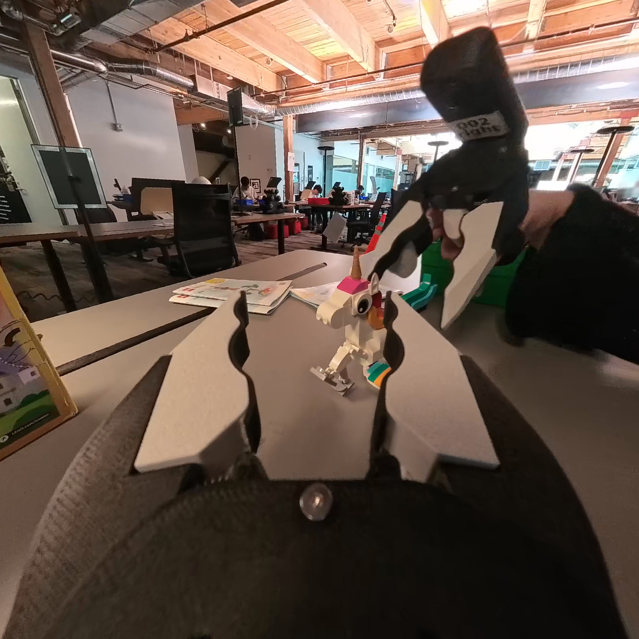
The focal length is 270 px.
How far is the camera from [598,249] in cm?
23.8

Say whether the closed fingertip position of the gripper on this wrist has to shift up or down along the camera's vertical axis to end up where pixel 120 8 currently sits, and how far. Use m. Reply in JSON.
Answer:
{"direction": "up", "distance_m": 3.196}

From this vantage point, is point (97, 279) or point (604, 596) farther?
point (97, 279)

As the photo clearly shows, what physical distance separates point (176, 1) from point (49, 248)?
271.2 cm

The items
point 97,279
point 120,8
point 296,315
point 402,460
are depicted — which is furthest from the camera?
point 120,8

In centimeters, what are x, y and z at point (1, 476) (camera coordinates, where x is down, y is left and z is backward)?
(10.0, 20.3, -17.1)

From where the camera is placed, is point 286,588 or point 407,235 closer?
point 286,588

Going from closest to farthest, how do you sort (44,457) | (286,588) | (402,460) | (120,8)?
(286,588) → (402,460) → (44,457) → (120,8)

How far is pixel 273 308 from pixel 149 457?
1.183 feet

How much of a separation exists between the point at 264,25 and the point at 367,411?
605.8 cm

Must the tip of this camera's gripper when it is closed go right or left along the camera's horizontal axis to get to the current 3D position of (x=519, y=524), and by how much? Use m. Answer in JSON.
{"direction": "right", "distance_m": 0.038}

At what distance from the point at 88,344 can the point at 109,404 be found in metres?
0.13

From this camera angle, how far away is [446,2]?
3.59 metres

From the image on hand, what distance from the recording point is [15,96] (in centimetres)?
396.4

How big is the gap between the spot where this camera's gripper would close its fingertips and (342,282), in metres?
0.04

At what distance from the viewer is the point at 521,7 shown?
361.6 centimetres

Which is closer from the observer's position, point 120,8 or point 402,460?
point 402,460

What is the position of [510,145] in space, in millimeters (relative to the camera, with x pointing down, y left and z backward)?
(-136, -149, -209)

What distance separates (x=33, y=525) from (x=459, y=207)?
358 millimetres

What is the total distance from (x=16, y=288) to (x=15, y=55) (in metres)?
3.60

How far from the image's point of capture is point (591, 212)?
0.770ft

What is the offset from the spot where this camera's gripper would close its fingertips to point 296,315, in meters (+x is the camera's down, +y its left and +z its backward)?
(0.008, 0.036, -0.252)

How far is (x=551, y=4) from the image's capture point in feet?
11.45

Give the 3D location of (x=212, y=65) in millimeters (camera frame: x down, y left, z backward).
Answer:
(-4497, 1899, -4744)

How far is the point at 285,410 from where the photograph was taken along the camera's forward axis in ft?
0.75

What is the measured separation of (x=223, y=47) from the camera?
4749mm

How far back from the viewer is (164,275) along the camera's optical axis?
3.26 metres
